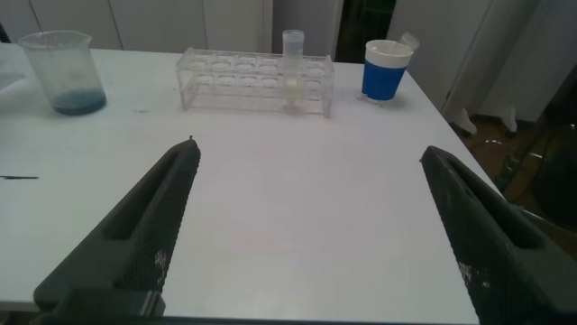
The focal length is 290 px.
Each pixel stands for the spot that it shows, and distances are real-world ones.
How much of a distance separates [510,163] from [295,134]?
988 millimetres

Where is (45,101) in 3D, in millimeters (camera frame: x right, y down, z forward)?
(-391, -104, 471)

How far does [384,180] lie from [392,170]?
24mm

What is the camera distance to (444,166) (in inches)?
4.12

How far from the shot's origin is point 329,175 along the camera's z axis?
0.369 meters

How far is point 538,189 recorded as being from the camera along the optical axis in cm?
133.0

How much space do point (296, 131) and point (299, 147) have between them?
3.9 centimetres

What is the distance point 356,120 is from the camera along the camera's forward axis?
0.473 metres

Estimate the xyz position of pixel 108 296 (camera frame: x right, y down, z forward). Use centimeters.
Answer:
(-3.8, 2.8, 6.1)

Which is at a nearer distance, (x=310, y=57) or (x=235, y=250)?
(x=235, y=250)

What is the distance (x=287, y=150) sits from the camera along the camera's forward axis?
1.324ft

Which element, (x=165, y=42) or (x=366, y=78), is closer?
(x=366, y=78)

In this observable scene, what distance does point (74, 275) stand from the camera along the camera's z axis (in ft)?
0.212

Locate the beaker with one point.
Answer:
(62, 73)

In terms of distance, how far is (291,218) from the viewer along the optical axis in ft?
1.034

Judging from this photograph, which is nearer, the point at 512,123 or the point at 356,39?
the point at 512,123

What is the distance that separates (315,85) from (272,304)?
33.9cm

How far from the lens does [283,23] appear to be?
1.224 metres
